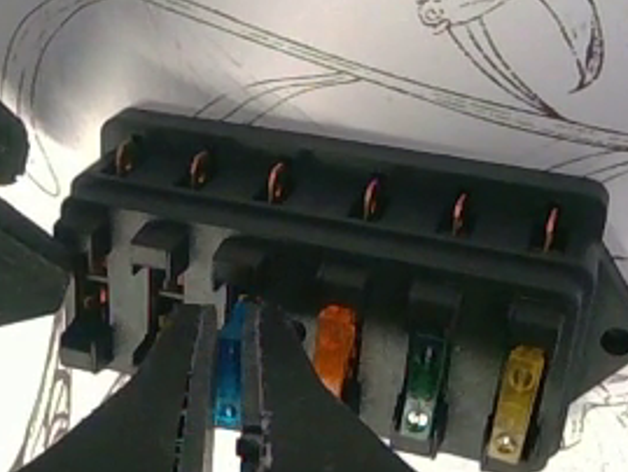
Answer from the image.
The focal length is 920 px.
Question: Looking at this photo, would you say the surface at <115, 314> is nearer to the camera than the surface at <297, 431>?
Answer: No.

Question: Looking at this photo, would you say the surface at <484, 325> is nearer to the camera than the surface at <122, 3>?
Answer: Yes.

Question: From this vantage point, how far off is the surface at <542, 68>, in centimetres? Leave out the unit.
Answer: 15.7

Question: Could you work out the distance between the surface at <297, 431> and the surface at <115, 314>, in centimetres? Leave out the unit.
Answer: 8.3

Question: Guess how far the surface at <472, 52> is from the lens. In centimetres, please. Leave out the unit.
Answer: 15.9

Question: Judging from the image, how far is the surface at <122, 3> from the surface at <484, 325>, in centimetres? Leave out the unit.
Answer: 9.1

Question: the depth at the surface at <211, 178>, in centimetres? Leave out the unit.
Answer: 16.5

